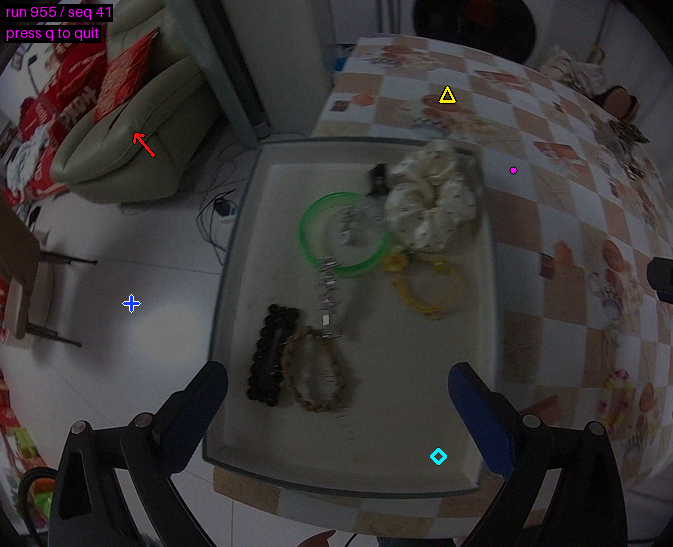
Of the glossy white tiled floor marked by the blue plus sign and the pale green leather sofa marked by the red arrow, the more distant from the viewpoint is the glossy white tiled floor.
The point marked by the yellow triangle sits 290 mm from the camera.
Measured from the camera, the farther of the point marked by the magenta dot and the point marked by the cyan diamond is the point marked by the magenta dot.
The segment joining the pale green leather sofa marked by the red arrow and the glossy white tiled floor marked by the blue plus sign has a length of 697 mm.
